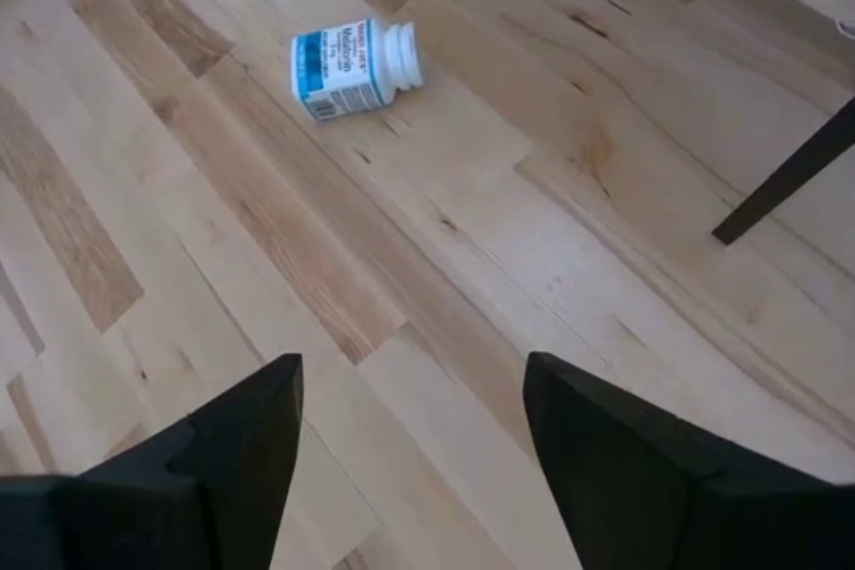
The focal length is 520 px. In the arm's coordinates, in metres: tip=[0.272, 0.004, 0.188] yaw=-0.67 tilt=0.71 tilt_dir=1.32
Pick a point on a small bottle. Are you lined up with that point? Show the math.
Small bottle: pixel (353, 60)
Where the gripper would land if lowered vertically: (507, 417)
Error right in the image ~ -0.075 m
Error up in the image ~ 0.217 m
Image right, in the arm's axes = (cos(yaw), sin(yaw)) = (cos(-0.67), sin(-0.67)) = (0.784, -0.621)
Image up, in the arm's axes = (-sin(yaw), cos(yaw)) = (0.621, 0.784)
Move = error right * image right + error up * image up = -0.075 * (0.784, -0.621) + 0.217 * (0.621, 0.784) = (0.076, 0.217) m
Target = tip + move = (0.272, 0.004) + (0.076, 0.217) = (0.348, 0.221) m
Length of the move = sqrt(0.076**2 + 0.217**2) = 0.230 m
Lined up (within 0.02 m)? 0.230 >= 0.02, so no
